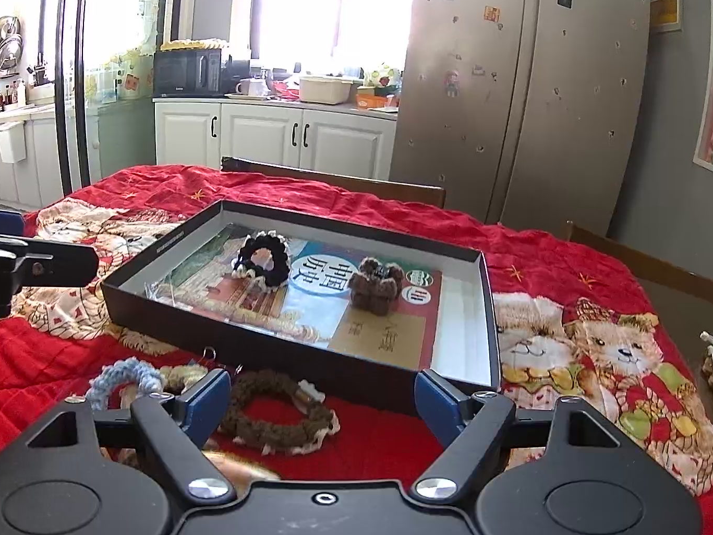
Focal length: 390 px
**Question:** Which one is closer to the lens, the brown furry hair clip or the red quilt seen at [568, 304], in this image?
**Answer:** Going with the brown furry hair clip.

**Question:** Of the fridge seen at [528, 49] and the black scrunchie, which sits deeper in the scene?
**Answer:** The fridge, I'd say.

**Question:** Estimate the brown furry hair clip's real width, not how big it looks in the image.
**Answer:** Somewhere near 1.8 inches.

